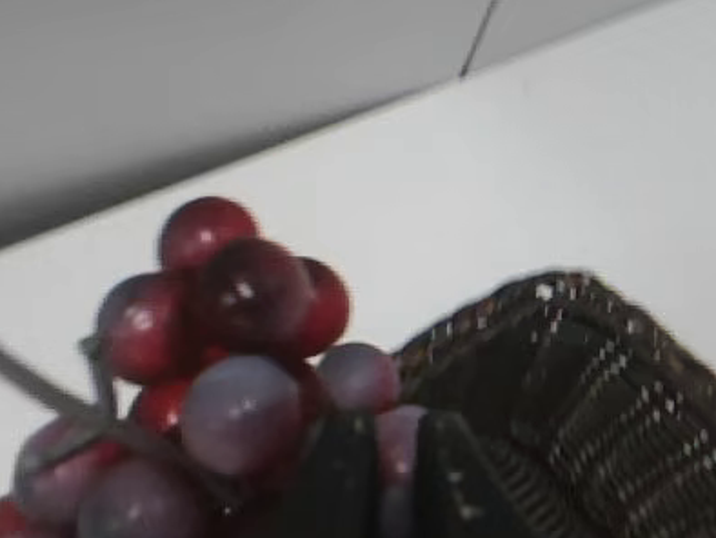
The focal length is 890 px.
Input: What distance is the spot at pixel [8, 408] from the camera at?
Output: That's 32.2 centimeters.
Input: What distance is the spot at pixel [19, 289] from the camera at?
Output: That's 33.9 centimeters.
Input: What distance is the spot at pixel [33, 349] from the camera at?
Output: That's 33.2 centimeters.
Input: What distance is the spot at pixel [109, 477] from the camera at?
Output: That's 10.8 centimeters.
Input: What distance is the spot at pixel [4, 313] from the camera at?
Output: That's 33.6 centimeters.
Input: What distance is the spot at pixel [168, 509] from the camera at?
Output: That's 10.6 centimeters.
